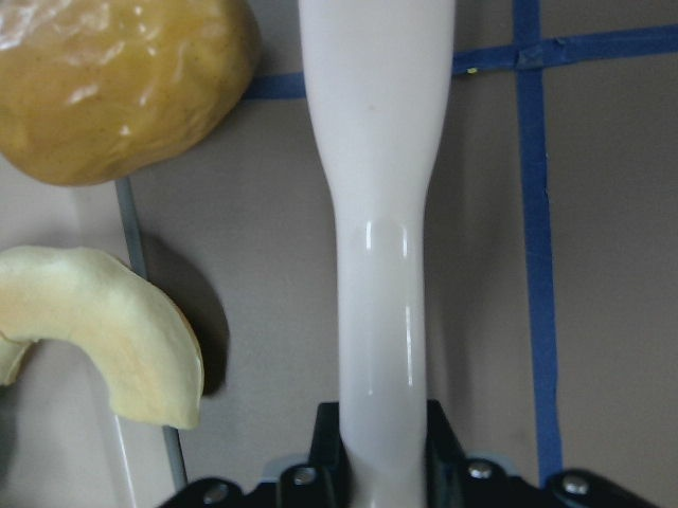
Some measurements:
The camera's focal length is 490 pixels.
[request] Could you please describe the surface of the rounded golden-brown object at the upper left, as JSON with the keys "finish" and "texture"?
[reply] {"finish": "shiny", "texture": "bumpy"}
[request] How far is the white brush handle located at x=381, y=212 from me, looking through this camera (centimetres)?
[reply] about 11.8 cm
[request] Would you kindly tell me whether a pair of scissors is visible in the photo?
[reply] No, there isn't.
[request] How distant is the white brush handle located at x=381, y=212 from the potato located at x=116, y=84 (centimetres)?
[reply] about 9.5 cm
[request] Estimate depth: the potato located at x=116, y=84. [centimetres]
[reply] about 15.0 cm
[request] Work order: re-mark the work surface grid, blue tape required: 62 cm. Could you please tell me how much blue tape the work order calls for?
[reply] 62 cm
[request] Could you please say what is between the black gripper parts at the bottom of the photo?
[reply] A smooth white handle-like object
